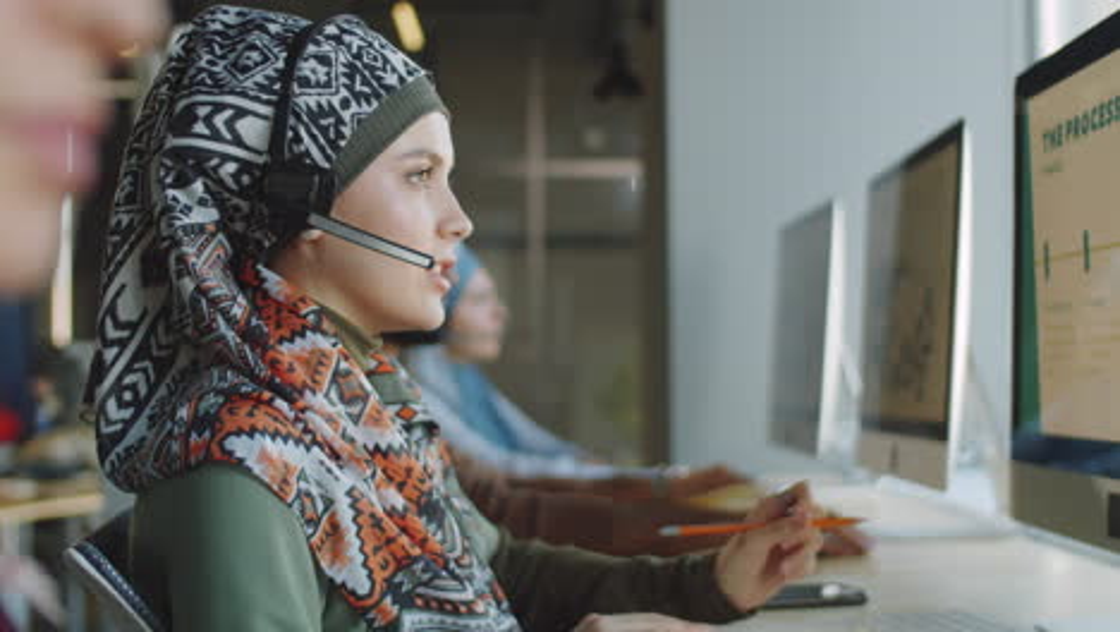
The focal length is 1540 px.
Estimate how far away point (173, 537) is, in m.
1.147
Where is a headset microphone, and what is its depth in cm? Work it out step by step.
Location: (314, 183)
Endpoints: (281, 77), (427, 269)
Span in the image = √((427 - 281)² + (269 - 77)²) = 241 px
Physical span ≈ 19.6 cm
Distance from the camera = focal length × physical span / span in the image = 1540 × 19.6 / 241 = 125.2 cm
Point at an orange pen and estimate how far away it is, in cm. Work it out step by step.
Location: (747, 527)
Endpoints: (659, 532), (862, 520)
Span in the image = √((862 - 659)² + (532 - 520)²) = 203 px
Physical span ≈ 19.4 cm
Distance from the camera = focal length × physical span / span in the image = 1540 × 19.4 / 203 = 147.2 cm
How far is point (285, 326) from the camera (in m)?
1.243
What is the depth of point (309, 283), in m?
1.276
